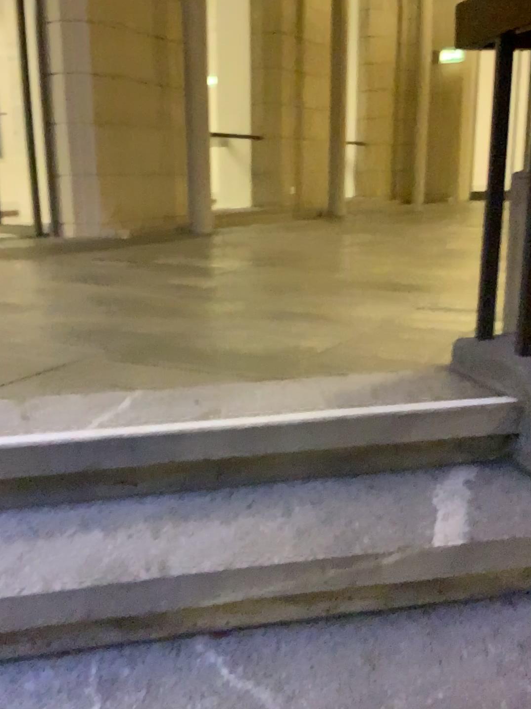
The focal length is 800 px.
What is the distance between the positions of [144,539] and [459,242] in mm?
3809

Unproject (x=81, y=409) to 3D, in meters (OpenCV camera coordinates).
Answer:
(-0.42, 0.12, 1.78)

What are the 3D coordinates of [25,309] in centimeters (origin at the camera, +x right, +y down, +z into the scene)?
(-93, -18, 306)

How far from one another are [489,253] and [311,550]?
1171 millimetres

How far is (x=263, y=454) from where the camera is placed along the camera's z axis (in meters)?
1.75

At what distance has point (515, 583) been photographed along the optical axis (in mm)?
1595

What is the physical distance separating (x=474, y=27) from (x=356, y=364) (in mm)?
886

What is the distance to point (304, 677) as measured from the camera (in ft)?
4.38

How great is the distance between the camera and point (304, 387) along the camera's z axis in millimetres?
1944

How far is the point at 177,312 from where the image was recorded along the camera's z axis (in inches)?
116

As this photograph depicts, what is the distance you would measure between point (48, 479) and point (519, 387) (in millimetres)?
1082

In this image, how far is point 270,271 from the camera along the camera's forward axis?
13.2 ft

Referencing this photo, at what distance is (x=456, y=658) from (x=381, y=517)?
31 cm

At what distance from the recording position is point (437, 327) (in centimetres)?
267

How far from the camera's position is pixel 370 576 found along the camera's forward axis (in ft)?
4.88

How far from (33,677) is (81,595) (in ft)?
0.53

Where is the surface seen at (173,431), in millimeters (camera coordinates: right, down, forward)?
(-193, 163, 1673)

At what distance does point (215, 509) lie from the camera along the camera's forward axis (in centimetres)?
162
